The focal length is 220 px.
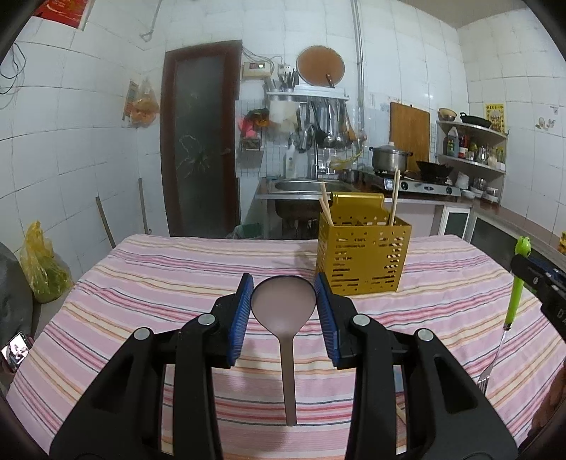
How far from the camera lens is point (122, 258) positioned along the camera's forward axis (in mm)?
417

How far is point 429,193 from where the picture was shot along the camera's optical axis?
1.186m

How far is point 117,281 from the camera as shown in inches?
13.20

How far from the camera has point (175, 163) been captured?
5.093 ft

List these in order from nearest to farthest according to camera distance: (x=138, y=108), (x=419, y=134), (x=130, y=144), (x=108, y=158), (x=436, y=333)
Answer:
1. (x=436, y=333)
2. (x=108, y=158)
3. (x=138, y=108)
4. (x=130, y=144)
5. (x=419, y=134)

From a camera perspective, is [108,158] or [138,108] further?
[138,108]

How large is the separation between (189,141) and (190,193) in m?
0.421

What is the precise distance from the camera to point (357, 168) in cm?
158.0

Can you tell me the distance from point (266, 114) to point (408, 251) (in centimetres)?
125.3

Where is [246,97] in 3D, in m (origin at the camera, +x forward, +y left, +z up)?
(1.389, 0.270, 0.935)

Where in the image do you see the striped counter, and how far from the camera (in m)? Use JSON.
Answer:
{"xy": [159, 283], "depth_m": 0.355}

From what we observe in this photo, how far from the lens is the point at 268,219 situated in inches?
47.66

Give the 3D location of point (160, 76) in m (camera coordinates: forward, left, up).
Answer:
(1.260, 0.997, 1.210)

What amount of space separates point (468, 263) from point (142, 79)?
228.0 centimetres

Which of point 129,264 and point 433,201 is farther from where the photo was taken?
point 433,201

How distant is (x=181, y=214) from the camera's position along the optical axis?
5.596 ft

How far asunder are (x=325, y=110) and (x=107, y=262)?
5.045 ft

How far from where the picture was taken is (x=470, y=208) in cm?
116.0
